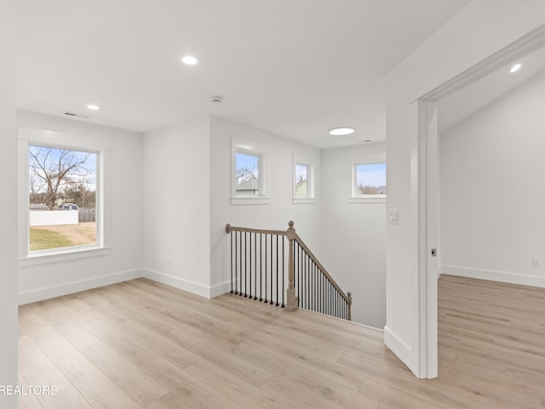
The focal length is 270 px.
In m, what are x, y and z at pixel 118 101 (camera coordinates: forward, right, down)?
(3.15, -1.79, -1.20)

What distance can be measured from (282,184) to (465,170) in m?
3.15

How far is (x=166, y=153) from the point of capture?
14.1ft

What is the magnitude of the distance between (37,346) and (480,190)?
20.0 ft

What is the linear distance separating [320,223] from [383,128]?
2613mm

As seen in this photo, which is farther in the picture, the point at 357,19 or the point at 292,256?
the point at 292,256

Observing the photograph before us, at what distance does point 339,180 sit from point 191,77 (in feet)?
13.6

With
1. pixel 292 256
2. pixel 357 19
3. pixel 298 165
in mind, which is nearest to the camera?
pixel 357 19

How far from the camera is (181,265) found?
4.05m

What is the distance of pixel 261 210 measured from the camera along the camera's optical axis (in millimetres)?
4535

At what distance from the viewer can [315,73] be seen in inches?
97.6

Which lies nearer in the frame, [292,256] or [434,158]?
[434,158]

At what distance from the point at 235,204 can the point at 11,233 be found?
301 centimetres

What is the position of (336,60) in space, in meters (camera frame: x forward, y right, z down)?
(2.26, 0.55, -1.22)

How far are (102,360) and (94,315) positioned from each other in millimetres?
1098

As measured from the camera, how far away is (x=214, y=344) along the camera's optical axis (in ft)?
8.17

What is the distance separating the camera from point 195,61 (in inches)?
89.8

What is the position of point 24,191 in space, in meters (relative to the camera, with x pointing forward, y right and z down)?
(3.50, -3.18, -0.17)

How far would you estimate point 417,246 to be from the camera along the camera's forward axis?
199 centimetres

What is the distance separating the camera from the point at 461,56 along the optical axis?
1.63 m

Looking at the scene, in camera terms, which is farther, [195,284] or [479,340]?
[195,284]

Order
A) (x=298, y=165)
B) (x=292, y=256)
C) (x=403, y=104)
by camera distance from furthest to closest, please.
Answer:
(x=298, y=165)
(x=292, y=256)
(x=403, y=104)

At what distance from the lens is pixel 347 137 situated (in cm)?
502
